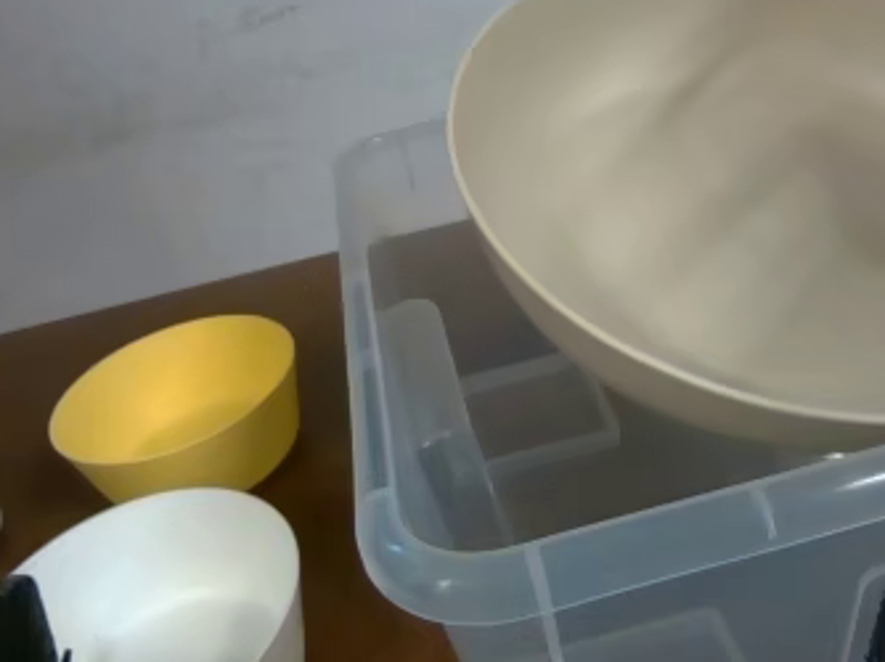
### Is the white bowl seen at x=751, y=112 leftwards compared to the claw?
No.

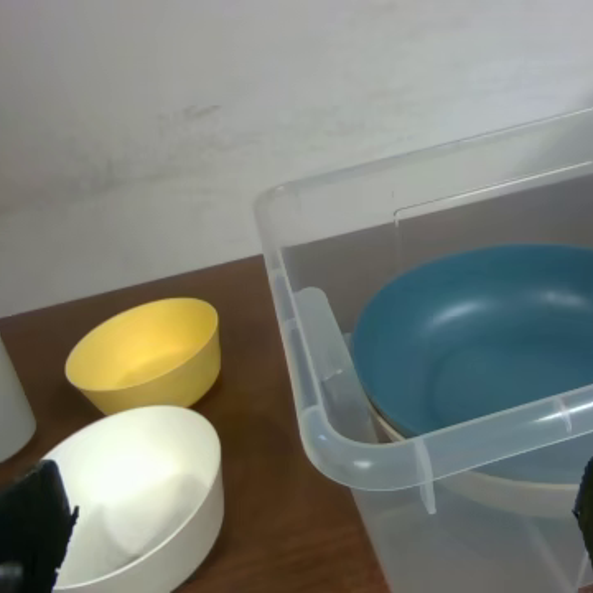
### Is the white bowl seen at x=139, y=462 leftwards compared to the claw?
Yes.

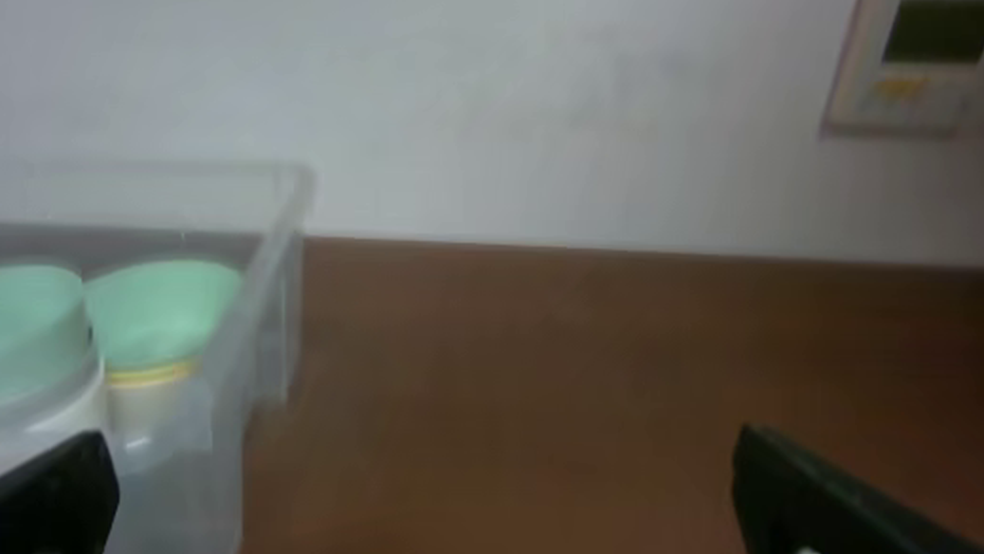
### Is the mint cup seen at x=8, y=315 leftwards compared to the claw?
Yes.

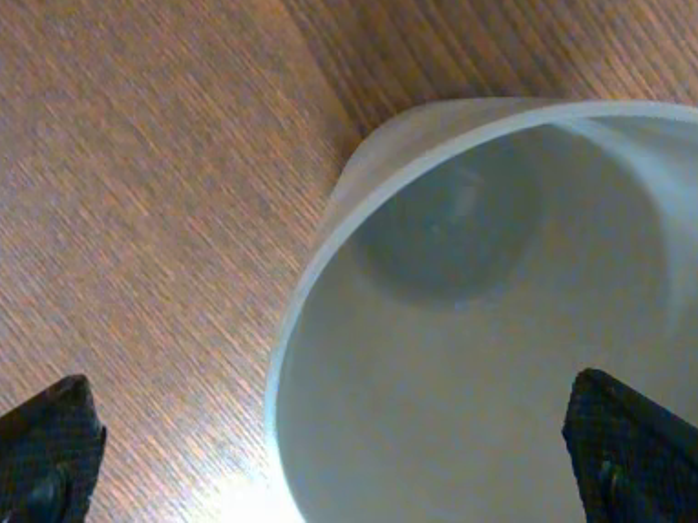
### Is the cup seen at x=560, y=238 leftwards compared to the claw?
No.

